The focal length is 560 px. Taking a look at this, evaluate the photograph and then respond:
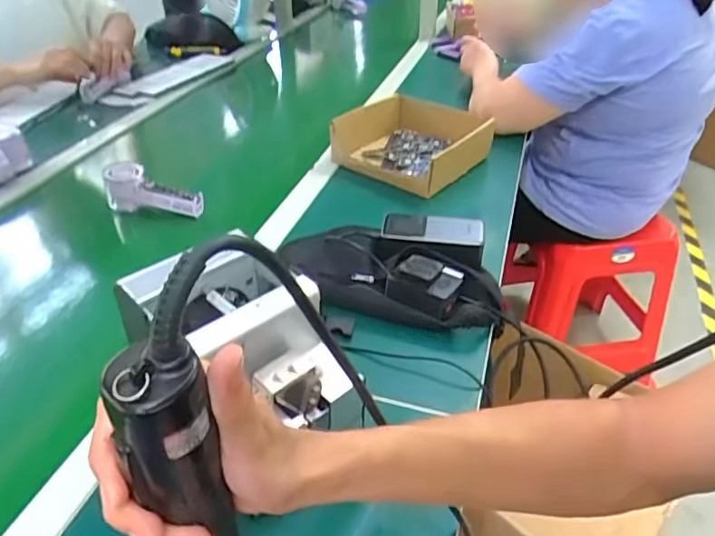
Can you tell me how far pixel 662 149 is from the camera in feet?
3.69

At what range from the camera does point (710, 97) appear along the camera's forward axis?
110.2 centimetres

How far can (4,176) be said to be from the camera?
0.95 metres

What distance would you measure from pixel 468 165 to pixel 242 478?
0.79 meters

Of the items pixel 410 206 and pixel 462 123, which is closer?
pixel 410 206

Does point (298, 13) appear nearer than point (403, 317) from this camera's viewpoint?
No

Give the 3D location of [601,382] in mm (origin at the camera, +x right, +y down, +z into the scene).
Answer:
(487, 229, 1127)

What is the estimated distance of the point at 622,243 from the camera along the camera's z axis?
1.27 m

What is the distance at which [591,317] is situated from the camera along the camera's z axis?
5.971 ft

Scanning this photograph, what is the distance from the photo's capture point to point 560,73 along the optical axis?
0.98 metres

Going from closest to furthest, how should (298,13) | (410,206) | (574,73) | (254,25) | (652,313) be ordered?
(410,206) → (574,73) → (652,313) → (254,25) → (298,13)

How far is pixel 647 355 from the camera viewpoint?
1.46 m

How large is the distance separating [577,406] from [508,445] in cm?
6.9

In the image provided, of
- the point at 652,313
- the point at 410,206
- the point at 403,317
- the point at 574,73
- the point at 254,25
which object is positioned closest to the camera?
the point at 403,317

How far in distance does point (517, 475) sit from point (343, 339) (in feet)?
1.02

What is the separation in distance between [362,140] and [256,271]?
23.08 inches

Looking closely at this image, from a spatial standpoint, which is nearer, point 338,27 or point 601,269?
point 601,269

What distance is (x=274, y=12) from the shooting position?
2.13m

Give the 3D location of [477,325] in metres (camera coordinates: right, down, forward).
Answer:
(0.136, 0.066, 0.644)

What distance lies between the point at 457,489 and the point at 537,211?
1022 millimetres

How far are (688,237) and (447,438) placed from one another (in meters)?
2.28

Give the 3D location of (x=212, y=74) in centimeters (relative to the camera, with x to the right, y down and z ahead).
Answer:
(-41.6, -55.5, 162.0)

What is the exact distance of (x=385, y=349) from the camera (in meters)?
0.62
